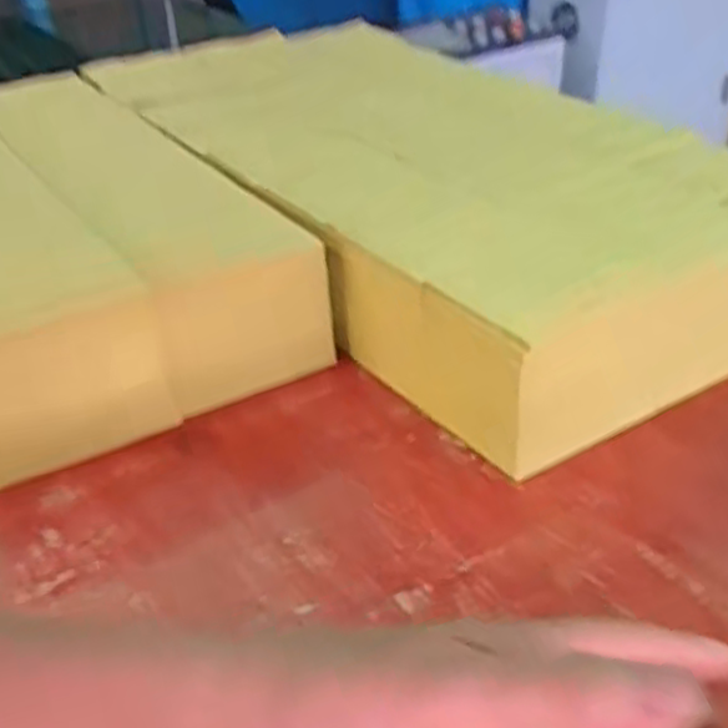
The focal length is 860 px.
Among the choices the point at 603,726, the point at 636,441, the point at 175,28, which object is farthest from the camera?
the point at 175,28

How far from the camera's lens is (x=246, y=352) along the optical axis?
75.9 cm

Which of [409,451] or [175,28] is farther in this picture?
[175,28]

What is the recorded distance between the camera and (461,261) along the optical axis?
0.721 meters

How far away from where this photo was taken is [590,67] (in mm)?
2505

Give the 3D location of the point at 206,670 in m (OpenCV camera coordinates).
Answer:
(-0.045, 0.088, 0.242)

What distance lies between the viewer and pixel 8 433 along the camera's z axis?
2.352 ft

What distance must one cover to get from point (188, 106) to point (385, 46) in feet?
1.244

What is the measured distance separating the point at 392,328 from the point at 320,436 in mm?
115

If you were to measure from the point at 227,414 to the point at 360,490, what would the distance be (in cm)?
16.3

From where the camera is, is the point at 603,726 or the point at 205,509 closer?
the point at 603,726

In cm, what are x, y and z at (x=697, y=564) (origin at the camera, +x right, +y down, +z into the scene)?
(23.0, 13.8, 59.3)

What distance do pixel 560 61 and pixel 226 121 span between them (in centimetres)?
172.2

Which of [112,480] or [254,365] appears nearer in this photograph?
[112,480]

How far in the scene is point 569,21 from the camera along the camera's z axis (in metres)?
2.572

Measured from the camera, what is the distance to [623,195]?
83.0 centimetres

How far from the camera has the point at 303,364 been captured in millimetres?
795

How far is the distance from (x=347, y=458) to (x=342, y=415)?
6.3 centimetres

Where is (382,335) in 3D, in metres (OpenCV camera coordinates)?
(0.016, -0.024, 0.762)

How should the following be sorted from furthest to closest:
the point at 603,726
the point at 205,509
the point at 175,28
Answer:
the point at 175,28 → the point at 205,509 → the point at 603,726

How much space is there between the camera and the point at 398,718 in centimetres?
21.7

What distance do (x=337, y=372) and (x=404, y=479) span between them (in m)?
0.174

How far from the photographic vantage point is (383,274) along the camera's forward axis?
725 millimetres
